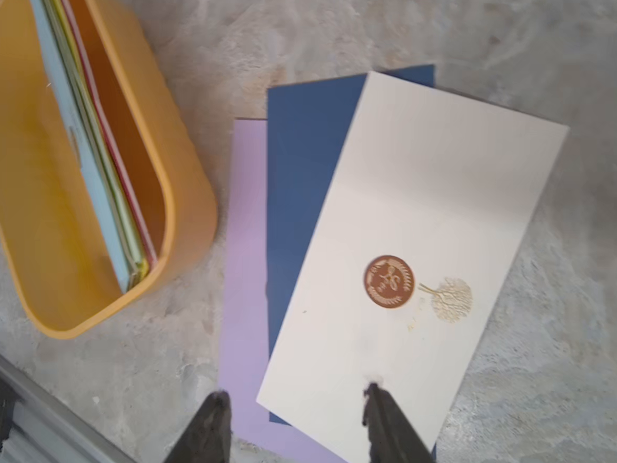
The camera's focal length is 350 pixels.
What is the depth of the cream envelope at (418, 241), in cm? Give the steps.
Physical span ≈ 22.9 cm
Edge pixels: (341, 456), (469, 99)
Apparent span = √((469 − 341)² + (456 − 99)²) = 379 px
Distance = focal length × physical span ÷ apparent span = 350 × 22.9 ÷ 379 = 21.1 cm
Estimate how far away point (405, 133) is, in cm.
22.3
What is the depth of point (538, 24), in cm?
19.6
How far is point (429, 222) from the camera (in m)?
0.22
